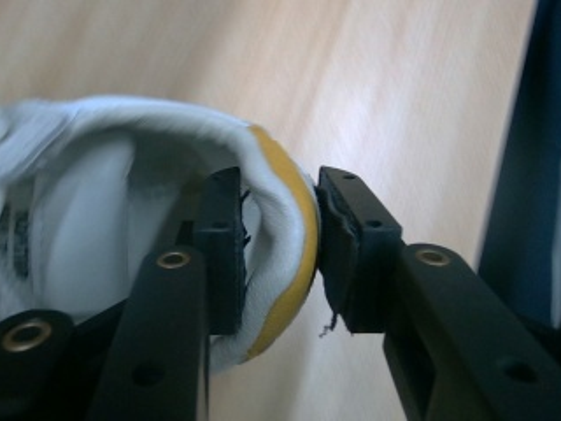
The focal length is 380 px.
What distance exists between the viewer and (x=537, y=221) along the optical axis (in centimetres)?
20.0

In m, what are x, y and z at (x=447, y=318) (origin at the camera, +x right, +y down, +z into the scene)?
(0.026, 0.017, 0.061)

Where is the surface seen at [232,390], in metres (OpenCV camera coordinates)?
(-0.018, 0.065, 0.136)

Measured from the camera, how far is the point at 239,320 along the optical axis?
0.086 meters

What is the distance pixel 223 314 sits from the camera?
83mm

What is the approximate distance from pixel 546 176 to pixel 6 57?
0.255 m

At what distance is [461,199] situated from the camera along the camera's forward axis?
163 mm

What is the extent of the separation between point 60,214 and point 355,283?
83mm

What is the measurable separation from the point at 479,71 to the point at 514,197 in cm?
6.7

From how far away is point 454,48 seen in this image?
0.175 metres

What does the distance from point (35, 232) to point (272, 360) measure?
9.1 centimetres

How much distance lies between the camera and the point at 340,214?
0.092 m

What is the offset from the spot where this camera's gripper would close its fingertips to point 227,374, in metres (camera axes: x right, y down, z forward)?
(-0.022, 0.057, 0.024)

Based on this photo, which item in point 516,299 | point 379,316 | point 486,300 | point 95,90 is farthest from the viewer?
point 516,299

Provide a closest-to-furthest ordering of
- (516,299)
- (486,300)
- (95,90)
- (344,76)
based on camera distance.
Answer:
(486,300)
(95,90)
(344,76)
(516,299)

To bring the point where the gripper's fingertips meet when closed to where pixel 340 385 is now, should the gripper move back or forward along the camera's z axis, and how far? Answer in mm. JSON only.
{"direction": "forward", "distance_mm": 33}

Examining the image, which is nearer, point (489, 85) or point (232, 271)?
point (232, 271)

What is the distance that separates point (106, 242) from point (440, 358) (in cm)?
8.8

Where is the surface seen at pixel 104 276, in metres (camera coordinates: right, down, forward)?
(-0.049, 0.018, 0.102)

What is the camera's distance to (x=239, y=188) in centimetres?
9.8

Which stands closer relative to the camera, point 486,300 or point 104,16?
point 486,300

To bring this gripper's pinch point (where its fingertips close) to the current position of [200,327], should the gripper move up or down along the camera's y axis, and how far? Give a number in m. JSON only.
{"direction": "down", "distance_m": 0.016}

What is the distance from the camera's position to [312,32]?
162 millimetres

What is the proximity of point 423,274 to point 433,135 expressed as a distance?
0.110m

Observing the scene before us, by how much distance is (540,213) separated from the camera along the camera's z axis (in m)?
0.202

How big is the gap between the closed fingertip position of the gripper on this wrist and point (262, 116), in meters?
0.057

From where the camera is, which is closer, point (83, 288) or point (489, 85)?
point (83, 288)
